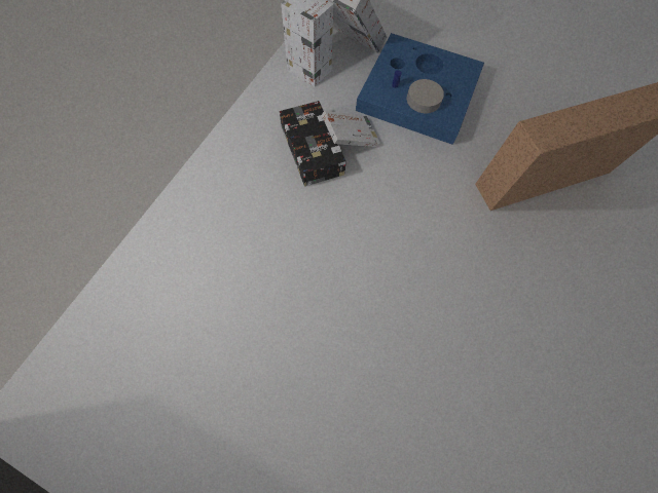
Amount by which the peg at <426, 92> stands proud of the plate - 15 mm
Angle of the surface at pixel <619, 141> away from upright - 0°
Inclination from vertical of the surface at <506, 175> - 0°
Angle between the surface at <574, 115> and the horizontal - 0°
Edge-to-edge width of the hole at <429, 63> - 46 mm
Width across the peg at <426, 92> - 54 mm
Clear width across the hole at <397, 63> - 25 mm
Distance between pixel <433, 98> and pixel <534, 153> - 201 mm
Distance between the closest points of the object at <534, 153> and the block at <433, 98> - 76 mm
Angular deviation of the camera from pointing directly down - 23°
